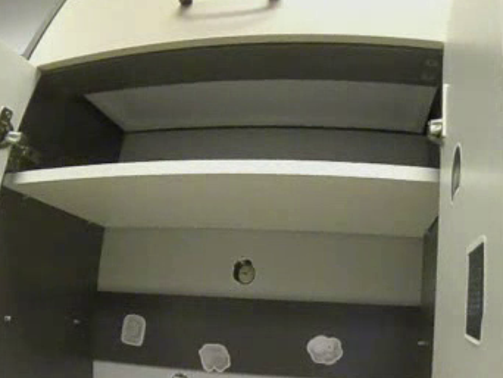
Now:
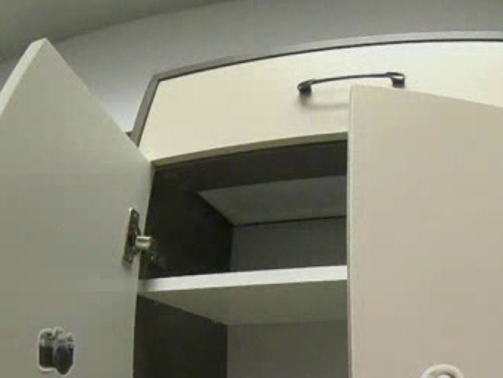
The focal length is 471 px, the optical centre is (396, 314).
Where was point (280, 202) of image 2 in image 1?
[168, 110]
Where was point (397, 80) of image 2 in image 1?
out of view
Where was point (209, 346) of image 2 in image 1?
[82, 246]
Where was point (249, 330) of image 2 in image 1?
[128, 233]
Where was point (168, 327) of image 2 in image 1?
[34, 222]
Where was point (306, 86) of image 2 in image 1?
out of view
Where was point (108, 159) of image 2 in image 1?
out of view
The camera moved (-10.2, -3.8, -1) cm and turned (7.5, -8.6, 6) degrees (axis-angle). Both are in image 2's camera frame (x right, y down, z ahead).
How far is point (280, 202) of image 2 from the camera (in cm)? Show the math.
In image 1: (168, 110)
Lens distortion: too large to triangulate
Estimated depth ≈ 61.4 cm
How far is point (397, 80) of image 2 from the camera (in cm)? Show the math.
In image 1: out of view, so can't triangulate
Estimated depth ≈ 43.9 cm
